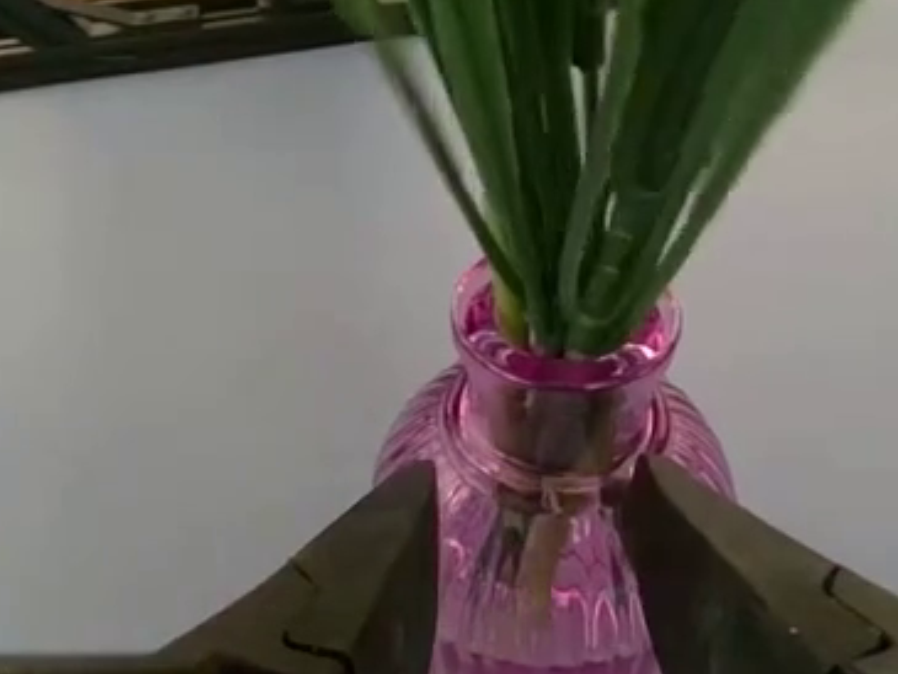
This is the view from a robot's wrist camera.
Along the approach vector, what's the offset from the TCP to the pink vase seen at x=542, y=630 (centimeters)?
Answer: 0.5
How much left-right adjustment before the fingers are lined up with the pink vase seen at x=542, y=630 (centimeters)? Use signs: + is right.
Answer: 0.2
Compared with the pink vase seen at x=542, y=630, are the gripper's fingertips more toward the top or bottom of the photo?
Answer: top
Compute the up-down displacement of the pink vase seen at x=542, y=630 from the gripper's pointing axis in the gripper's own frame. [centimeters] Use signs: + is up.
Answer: -2.7
